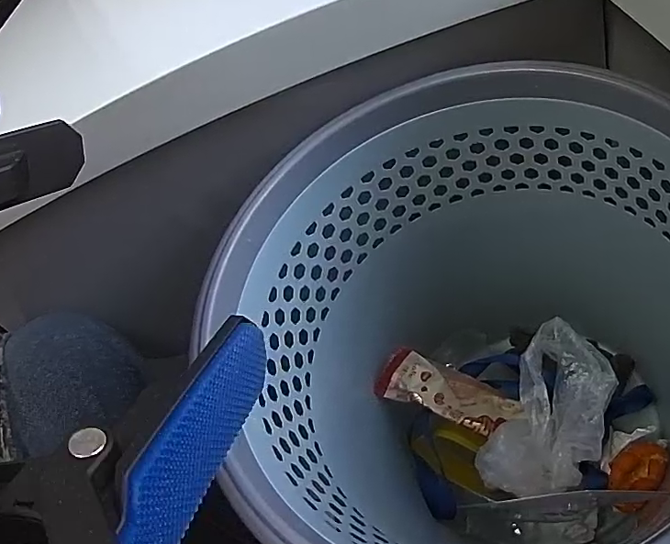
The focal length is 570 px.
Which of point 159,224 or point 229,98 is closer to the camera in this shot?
point 229,98

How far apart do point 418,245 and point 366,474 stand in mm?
152

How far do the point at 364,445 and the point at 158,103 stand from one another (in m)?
0.24

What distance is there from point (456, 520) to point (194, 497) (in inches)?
13.19

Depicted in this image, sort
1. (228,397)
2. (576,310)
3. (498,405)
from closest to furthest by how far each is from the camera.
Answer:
1. (228,397)
2. (498,405)
3. (576,310)

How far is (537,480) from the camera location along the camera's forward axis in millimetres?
323

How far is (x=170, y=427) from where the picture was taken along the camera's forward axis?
0.09 m

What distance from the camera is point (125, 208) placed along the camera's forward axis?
1.051 feet

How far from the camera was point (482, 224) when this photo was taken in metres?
0.36

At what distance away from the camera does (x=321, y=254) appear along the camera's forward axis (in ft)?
1.07

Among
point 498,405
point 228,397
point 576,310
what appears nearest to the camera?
point 228,397

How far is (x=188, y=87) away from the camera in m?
0.27

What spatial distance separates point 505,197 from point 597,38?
0.12m

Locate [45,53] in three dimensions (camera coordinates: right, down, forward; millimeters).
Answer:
(-227, -145, 362)

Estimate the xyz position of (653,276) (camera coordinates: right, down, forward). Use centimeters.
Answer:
(19.0, 0.8, 30.2)

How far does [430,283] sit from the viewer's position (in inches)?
15.43

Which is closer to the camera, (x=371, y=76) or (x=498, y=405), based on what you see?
(x=371, y=76)

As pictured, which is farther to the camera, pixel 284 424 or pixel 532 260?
pixel 532 260

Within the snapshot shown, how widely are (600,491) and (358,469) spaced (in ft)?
0.50

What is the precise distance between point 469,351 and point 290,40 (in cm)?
28.1

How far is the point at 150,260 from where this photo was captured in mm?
354

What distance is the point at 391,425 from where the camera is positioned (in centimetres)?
40.2

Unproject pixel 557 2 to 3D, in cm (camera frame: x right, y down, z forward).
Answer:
(11.4, -14.3, 25.7)
